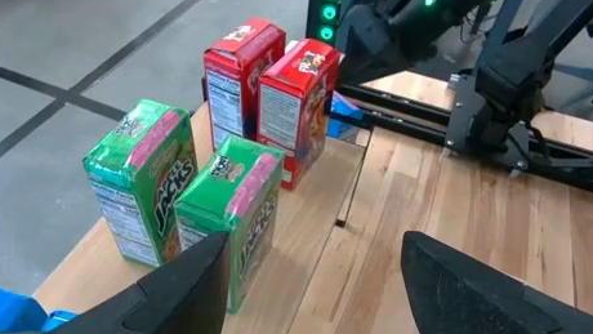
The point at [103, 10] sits 2623 millimetres from the camera.
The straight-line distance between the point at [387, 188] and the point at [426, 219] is 72 millimetres.
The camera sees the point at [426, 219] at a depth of 589 millimetres.
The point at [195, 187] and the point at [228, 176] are 22 millimetres apart.
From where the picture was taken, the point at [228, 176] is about 259 millimetres away.
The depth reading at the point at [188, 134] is 313 millimetres.
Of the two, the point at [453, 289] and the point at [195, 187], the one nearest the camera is the point at [453, 289].
